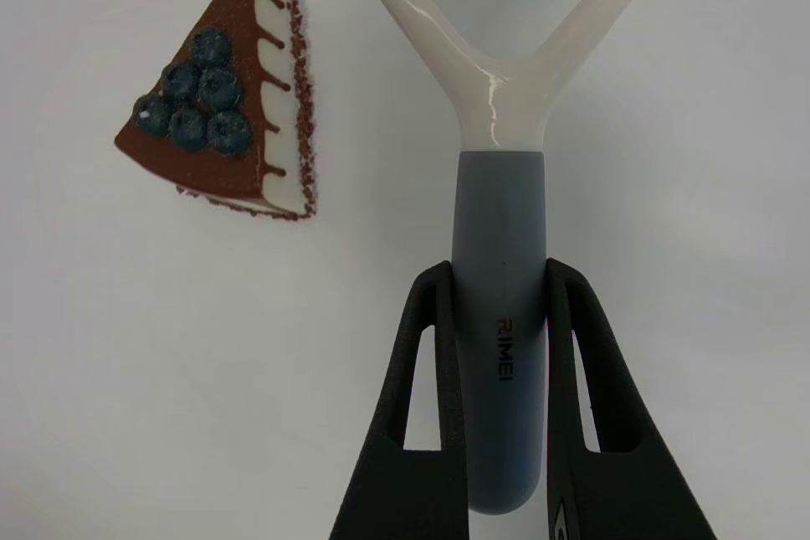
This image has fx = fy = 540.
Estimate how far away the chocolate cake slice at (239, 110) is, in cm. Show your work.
Actual span ~ 6.7 cm
Endpoints: (133, 110), (313, 110)
Span in pixels = 313 - 133 = 180 px
Distance from the camera = focal length * actual span / span in pixels = 540 * 6.7 / 180 = 20.1 cm
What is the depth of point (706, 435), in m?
0.199
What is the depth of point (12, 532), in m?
0.282
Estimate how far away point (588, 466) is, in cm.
8.3
